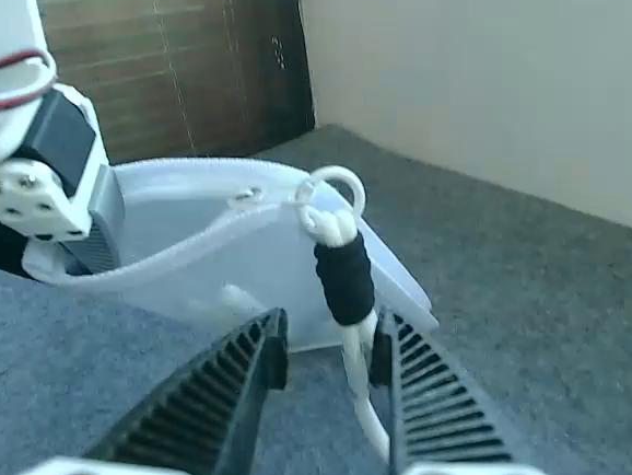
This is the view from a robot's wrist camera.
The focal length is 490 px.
How far is the surface at (574, 57) to the pouch at (212, 240)? A rough figure will do.
=> Close to 373 millimetres.
How far is the surface at (215, 311) to the surface at (284, 117)? A rough figure will do.
=> Close to 571 millimetres.
How far is the surface at (448, 287) to the surface at (331, 444)? A rough figure will do.
=> Close to 164 millimetres.
How far is the surface at (517, 335) to the surface at (615, 444)? A rough figure will do.
=> Close to 91 millimetres.
Need depth of the surface at (517, 335) from the camera. A rough figure will do.
=> The surface at (517, 335) sits about 344 millimetres away.
is the pouch at (212, 240) more distant from the lens than the surface at (615, 444)
=> Nope
Tell me if the surface at (574, 57) is nearer to the camera than 280 millimetres.
=> Nope
Depth to the surface at (331, 444), please. A rough figure will do.
=> About 290 millimetres.
